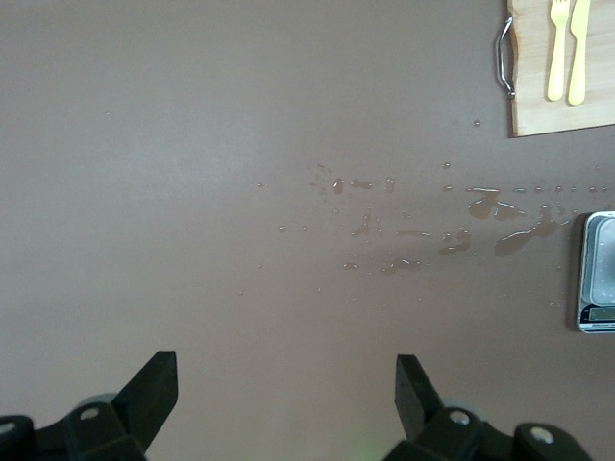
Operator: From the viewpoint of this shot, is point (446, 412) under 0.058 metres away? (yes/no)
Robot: no
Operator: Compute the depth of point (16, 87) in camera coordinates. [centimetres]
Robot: about 58.0 centimetres
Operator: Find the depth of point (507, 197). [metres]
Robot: about 0.598 metres
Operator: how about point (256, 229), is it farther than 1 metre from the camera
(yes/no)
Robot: no
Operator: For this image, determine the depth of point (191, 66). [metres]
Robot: about 0.570 metres
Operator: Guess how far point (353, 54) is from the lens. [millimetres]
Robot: about 564 millimetres
